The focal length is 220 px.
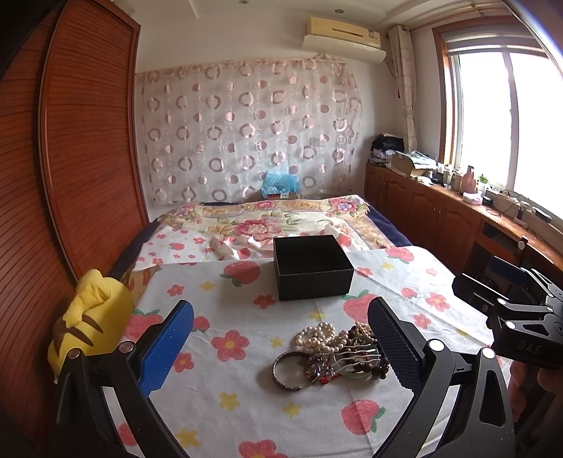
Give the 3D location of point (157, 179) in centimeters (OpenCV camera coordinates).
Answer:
(-129.1, -63.1, 193.9)

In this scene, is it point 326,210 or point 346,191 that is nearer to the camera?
point 326,210

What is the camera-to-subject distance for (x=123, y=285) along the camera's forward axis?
1.751 feet

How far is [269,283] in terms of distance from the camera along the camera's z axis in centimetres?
40.3

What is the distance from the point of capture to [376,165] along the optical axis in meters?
2.055

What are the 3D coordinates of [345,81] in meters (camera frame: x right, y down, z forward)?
(0.660, -1.630, 1.734)

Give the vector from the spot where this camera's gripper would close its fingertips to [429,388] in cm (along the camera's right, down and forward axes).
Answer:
(4.5, 1.0, -8.9)

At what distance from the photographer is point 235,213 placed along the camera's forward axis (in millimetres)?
1416

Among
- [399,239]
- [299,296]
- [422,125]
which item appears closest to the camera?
[299,296]

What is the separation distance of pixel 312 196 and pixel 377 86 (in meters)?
1.532

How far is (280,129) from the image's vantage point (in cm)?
194.9

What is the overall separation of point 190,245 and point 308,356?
909mm

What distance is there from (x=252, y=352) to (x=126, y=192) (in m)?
1.161

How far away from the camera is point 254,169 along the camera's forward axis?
209.7 centimetres

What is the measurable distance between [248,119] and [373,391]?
2.165m

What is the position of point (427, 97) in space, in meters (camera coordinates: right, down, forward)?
(1.449, -1.411, 1.430)

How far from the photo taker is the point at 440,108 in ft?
4.353

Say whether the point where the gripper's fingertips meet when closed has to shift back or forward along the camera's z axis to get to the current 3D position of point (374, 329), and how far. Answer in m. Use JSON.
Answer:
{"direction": "back", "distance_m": 0.032}

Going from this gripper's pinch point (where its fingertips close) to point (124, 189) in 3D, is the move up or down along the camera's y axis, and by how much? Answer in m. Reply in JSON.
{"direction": "up", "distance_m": 0.310}

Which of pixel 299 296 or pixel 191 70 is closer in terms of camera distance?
pixel 299 296

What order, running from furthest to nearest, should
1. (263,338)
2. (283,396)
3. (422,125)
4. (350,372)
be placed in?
(422,125), (263,338), (350,372), (283,396)

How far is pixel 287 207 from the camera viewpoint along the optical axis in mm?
1472

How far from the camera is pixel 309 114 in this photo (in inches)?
74.36

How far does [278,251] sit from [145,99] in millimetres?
2246

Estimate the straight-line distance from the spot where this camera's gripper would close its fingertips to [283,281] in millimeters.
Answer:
211

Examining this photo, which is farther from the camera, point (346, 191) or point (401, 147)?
point (346, 191)

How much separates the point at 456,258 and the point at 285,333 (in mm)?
1455
